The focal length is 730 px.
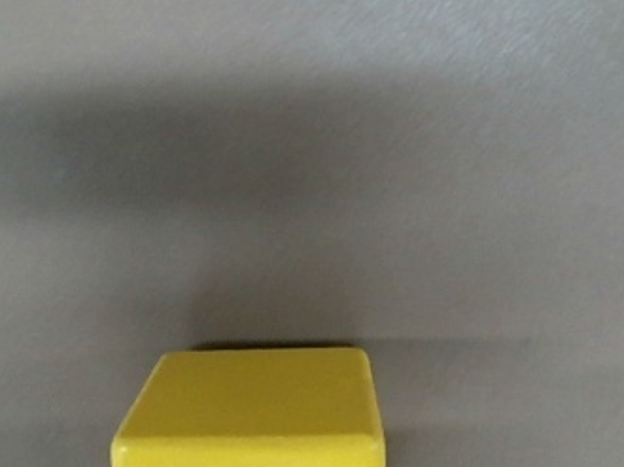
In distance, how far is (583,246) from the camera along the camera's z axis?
17.3 centimetres

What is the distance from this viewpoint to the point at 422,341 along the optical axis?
180mm

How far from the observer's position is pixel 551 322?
178mm

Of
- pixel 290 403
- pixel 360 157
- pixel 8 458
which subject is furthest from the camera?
pixel 8 458

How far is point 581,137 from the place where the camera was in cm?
16.8

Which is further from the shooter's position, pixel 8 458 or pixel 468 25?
pixel 8 458

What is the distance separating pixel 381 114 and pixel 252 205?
1.44 inches

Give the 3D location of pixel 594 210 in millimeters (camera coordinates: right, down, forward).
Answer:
(66, -5, 171)

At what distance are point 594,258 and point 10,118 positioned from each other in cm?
14.1

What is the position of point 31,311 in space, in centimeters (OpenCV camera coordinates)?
(-7.0, 1.9, 18.1)

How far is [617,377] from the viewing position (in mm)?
180

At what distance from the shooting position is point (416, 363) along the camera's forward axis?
0.594ft

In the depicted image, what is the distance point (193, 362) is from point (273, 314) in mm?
23

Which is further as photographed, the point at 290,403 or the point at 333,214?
the point at 333,214

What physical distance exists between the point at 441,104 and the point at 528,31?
0.02 m

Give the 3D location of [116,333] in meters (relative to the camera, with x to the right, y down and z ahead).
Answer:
(-0.049, 0.025, 0.182)

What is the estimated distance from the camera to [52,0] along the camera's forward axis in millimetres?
164

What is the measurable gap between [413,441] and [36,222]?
10.8 cm

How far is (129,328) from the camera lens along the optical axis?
0.18 metres

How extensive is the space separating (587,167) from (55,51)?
4.88 inches

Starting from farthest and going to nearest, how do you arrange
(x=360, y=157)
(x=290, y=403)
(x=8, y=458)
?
(x=8, y=458)
(x=360, y=157)
(x=290, y=403)

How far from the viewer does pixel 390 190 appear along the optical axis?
17.2 centimetres
